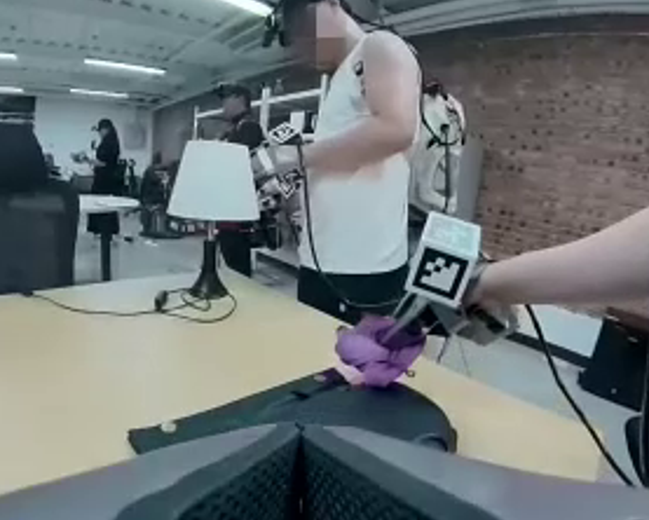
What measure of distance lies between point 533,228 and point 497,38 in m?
1.58

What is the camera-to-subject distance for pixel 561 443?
41.3cm

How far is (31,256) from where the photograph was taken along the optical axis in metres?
0.72

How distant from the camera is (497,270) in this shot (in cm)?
38.8

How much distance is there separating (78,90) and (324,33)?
5.40 m

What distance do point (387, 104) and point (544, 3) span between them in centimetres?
243.2

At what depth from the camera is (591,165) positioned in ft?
7.14

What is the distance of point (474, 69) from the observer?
2.69m

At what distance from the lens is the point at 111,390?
420 mm

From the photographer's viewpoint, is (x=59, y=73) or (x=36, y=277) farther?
(x=59, y=73)

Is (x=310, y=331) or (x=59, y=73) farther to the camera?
(x=59, y=73)

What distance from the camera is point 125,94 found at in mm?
4579

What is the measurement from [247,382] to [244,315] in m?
0.26

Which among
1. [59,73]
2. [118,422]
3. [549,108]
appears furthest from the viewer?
[59,73]

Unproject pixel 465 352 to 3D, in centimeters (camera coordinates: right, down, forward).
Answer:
(98.4, 64.4, 236.6)

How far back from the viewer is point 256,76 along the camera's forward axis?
451.2 centimetres

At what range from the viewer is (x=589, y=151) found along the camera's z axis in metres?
2.17

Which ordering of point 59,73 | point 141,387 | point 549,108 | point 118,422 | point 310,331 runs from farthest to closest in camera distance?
point 59,73, point 549,108, point 310,331, point 141,387, point 118,422

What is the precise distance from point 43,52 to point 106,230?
3.82 metres

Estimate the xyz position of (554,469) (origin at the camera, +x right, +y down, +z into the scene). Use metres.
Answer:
(0.287, 0.258, 0.365)

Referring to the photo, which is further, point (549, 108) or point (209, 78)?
point (209, 78)

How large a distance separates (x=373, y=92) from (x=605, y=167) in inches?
91.55

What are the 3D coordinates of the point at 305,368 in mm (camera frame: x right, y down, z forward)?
(-29, 177, 559)
